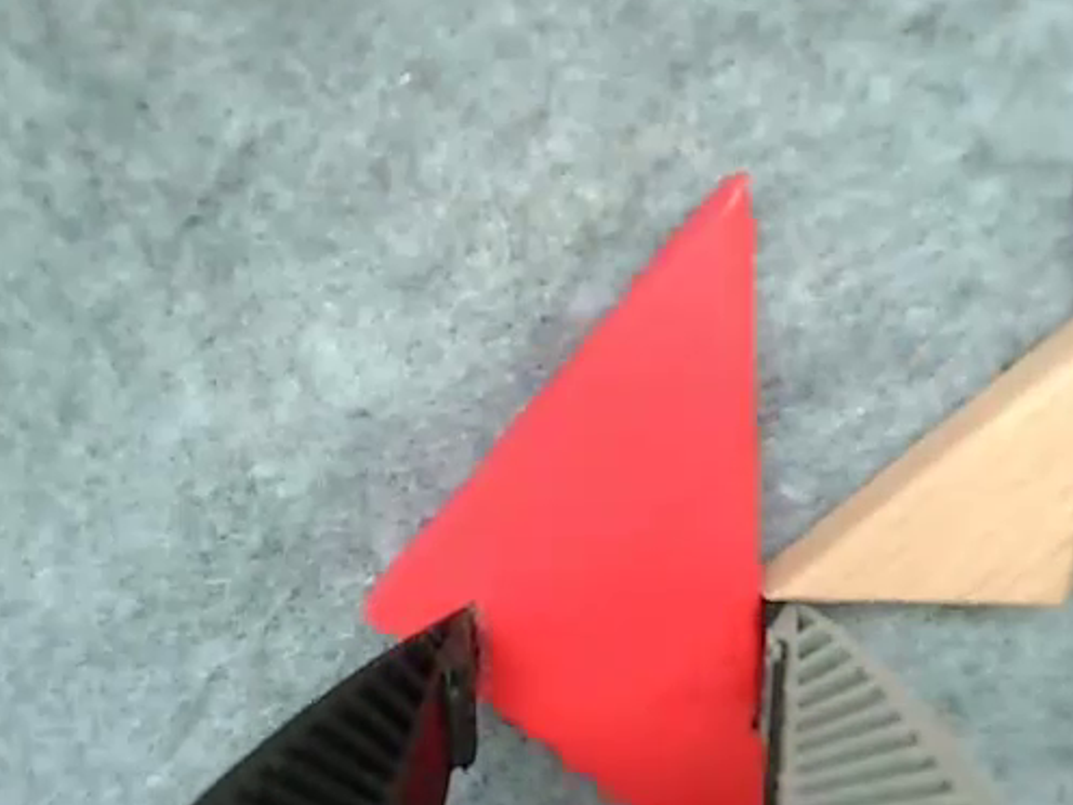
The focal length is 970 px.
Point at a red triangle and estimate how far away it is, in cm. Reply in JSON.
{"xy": [624, 559], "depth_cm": 11.6}
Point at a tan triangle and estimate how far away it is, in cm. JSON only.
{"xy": [972, 507], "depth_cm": 11.4}
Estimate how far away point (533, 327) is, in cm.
11.2
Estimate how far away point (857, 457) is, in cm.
11.8
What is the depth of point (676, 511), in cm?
11.3
